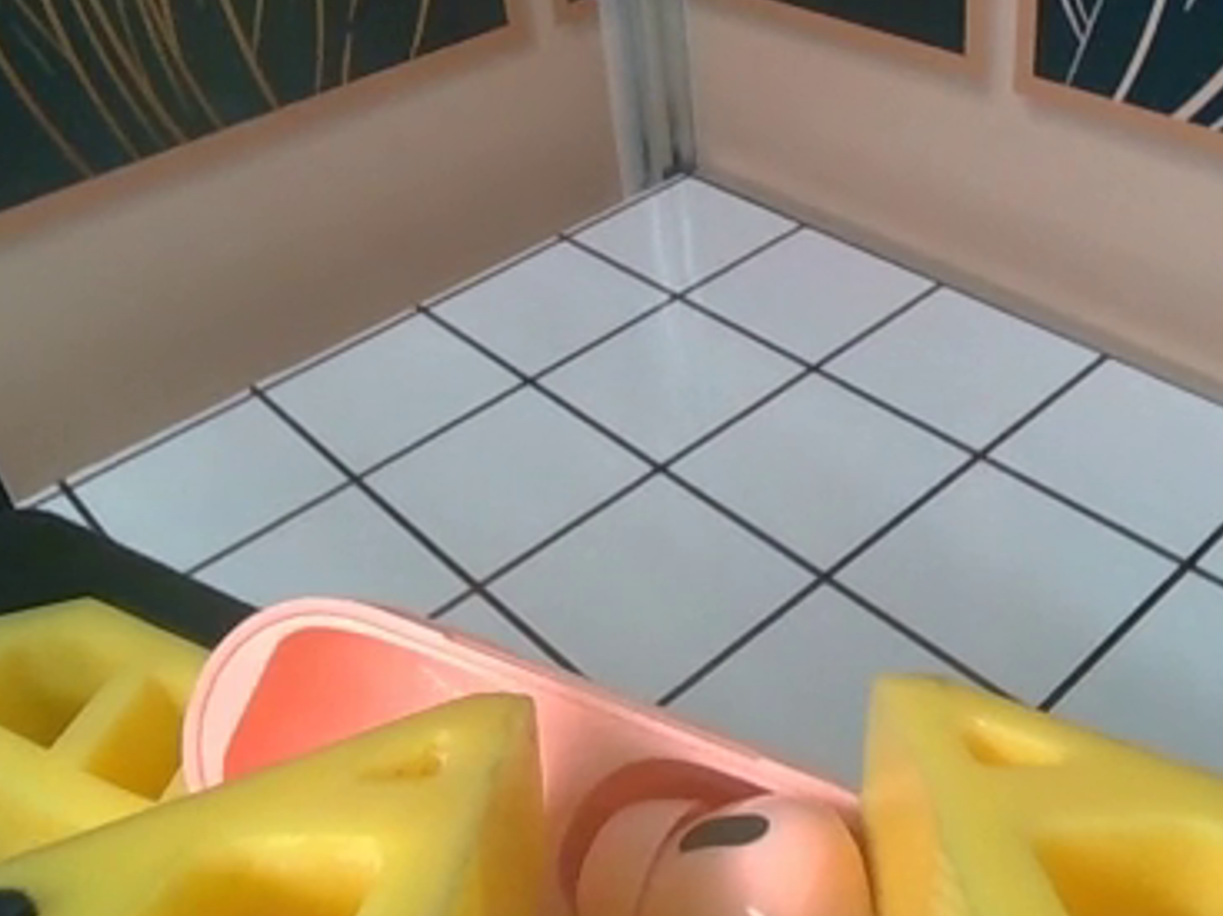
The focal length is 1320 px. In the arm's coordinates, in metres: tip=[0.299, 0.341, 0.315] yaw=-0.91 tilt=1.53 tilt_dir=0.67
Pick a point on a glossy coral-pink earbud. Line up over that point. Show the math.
Glossy coral-pink earbud: pixel (728, 914)
Where the gripper would land: (705, 761)
Gap right in the image ≈ 0.001 m
Gap up in the image ≈ -0.011 m
Image right, in the arm's axes = (cos(yaw), sin(yaw)) = (cos(-0.91), sin(-0.91)) = (0.614, -0.790)
Image up, in the arm's axes = (-sin(yaw), cos(yaw)) = (0.790, 0.614)
Move = gap right · image right + gap up · image up = 0.001 · (0.614, -0.790) + (-0.011) · (0.790, 0.614) = (-0.008, -0.008) m
New position = tip + move = (0.299, 0.341) + (-0.008, -0.008) = (0.291, 0.333) m
Distance to move = √((-0.008)² + (-0.008)²) = 0.011 m
Lined up before moving (within 0.02 m)? 0.011 < 0.02, so yes
